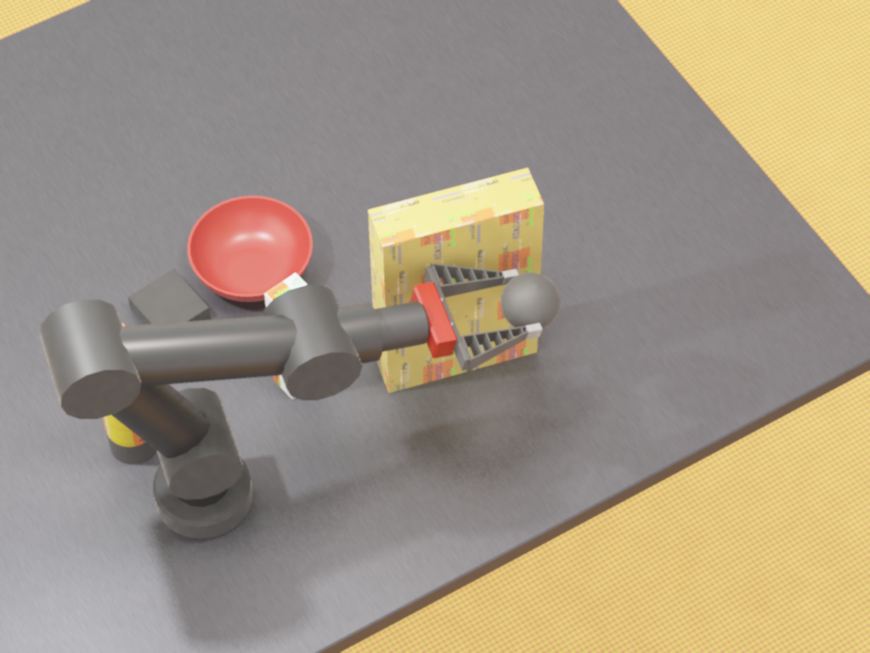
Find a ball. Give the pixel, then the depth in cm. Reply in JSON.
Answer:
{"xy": [530, 300], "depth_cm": 278.5}

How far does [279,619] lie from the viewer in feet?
9.294

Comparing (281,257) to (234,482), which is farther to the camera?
(281,257)

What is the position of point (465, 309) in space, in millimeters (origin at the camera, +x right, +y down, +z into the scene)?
(35, -19, 2912)

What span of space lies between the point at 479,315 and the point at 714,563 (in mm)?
1094

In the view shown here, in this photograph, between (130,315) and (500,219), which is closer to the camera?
(500,219)

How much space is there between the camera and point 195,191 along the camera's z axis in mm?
3178

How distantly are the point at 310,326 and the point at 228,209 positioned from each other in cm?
45.9

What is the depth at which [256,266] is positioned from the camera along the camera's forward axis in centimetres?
310.6

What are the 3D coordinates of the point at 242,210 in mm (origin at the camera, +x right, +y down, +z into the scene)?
(-238, -143, 3120)

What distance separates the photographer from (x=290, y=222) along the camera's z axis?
3110 mm

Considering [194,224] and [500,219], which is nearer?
[500,219]

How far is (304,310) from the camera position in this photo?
106.52 inches

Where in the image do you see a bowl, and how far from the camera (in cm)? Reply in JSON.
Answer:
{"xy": [249, 247], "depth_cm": 312.3}

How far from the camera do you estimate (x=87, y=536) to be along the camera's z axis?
9.500 ft

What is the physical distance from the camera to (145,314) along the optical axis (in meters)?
3.040

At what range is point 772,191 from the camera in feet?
10.405

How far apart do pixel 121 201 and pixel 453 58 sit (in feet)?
1.573

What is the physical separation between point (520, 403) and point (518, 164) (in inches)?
14.19
